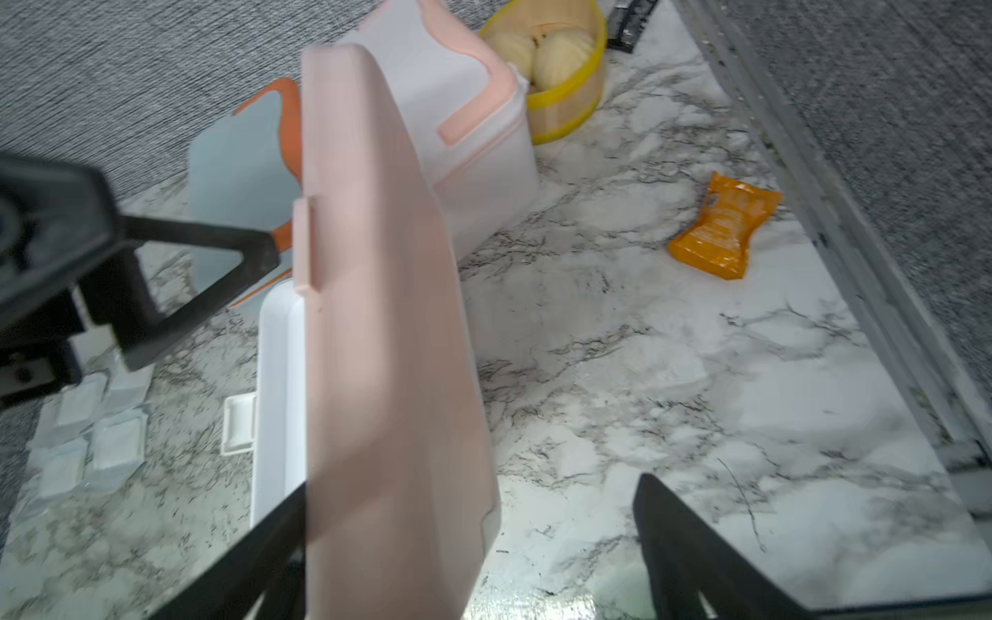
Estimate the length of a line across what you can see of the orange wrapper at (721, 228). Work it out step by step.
Actual size ≈ 9.3 cm
Edge pixels: (701, 270), (744, 182)
Size in pixels = √((744 − 701)² + (270 − 182)²) = 98 px
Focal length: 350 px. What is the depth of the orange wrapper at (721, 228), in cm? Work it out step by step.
Distance from the camera = focal length × actual size ÷ size in pixels = 350 × 9.3 ÷ 98 = 33.2 cm
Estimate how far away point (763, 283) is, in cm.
32.5
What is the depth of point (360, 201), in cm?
11.0
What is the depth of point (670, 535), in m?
0.083
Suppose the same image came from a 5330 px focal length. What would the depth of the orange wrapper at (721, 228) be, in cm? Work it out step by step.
Distance from the camera = focal length × actual size ÷ size in pixels = 5330 × 9.3 ÷ 98 = 505.8 cm
